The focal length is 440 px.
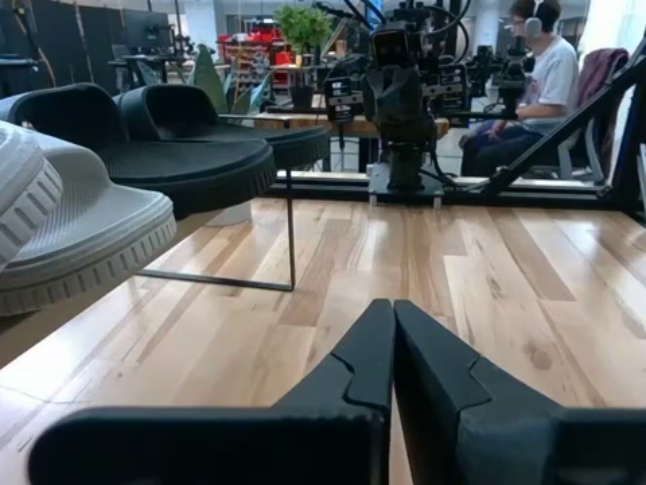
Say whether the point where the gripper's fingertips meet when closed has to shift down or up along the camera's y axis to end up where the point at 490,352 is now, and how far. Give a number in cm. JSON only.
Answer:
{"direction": "down", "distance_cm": 7.7}

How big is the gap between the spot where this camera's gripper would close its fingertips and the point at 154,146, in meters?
0.27

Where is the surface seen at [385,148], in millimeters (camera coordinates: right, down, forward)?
(112, -165, 766)

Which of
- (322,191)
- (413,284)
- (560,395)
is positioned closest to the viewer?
(560,395)

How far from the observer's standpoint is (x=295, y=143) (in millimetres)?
337

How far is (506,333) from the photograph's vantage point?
1.307ft

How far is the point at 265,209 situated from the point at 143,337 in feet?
1.20

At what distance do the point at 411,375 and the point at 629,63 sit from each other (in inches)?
30.19

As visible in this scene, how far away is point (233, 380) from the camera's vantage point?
357 millimetres

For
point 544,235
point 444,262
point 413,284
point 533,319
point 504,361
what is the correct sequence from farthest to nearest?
point 544,235, point 444,262, point 413,284, point 533,319, point 504,361

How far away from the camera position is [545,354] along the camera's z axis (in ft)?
1.20

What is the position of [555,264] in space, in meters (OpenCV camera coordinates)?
(0.293, 0.028, 0.526)

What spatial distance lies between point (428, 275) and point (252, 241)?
0.25 m

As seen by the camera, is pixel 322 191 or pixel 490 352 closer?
pixel 490 352

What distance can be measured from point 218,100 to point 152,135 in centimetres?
28.5

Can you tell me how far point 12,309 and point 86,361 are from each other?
0.836 ft

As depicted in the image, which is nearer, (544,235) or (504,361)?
(504,361)

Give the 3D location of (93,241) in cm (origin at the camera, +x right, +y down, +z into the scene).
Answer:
(-8.6, 0.0, 17.1)

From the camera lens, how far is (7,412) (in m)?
0.34

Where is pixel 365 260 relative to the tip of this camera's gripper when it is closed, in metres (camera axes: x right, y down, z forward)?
(0.036, 0.003, 0.447)

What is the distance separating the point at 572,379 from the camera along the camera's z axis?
33.6cm

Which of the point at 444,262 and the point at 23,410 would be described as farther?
the point at 444,262

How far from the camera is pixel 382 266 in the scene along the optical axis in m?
0.54

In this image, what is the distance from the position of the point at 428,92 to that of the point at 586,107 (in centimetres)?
27.8

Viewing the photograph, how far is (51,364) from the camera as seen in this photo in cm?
38.5

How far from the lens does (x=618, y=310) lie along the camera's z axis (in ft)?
1.39

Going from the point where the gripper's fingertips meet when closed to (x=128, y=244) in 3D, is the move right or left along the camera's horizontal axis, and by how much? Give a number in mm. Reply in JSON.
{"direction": "left", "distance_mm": 95}
